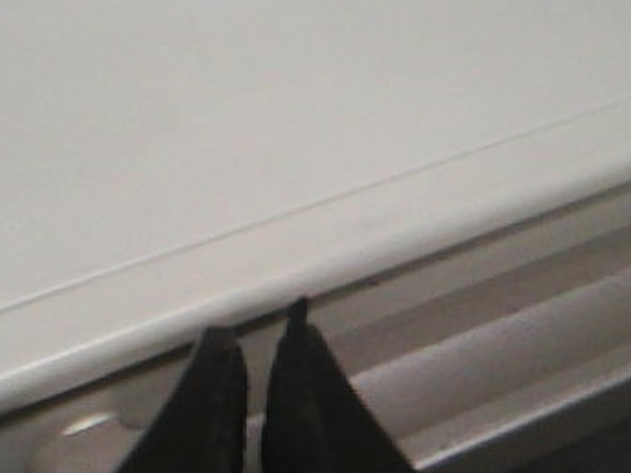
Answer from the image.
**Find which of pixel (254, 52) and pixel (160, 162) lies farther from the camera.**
Pixel (254, 52) is the more distant one.

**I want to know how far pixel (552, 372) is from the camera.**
Around 142mm.

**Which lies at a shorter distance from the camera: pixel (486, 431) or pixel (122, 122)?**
The nearer one is pixel (486, 431).

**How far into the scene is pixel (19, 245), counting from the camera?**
137mm or so.

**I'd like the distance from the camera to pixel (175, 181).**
Estimated at 147mm.

